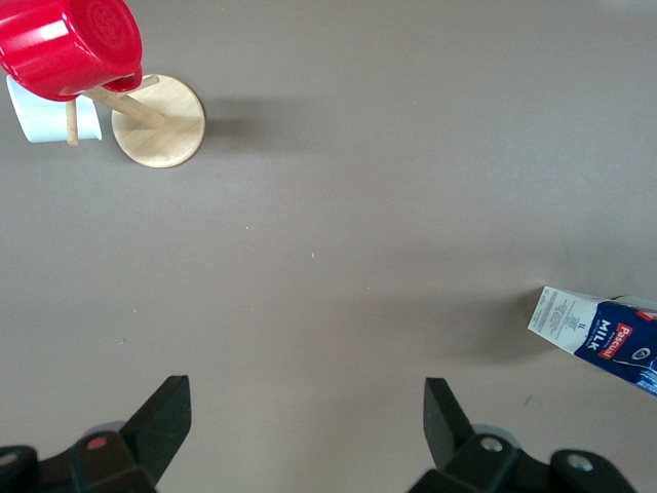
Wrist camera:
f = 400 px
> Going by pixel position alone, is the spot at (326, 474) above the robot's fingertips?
No.
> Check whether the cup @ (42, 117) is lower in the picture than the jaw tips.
No.
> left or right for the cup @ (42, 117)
Left for the cup @ (42, 117).
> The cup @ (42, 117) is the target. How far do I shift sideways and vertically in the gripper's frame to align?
The in-plane displacement from the gripper axis to the cup @ (42, 117) amounts to 27.8 cm to the left and 17.4 cm up.
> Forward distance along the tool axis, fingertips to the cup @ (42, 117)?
About 24.4 cm.
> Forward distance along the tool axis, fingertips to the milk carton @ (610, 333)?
About 29.3 cm.
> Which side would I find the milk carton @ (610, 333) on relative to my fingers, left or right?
Going by the photo, right.
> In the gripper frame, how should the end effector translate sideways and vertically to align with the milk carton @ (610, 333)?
Move the gripper 33.6 cm to the right and 6.0 cm down.
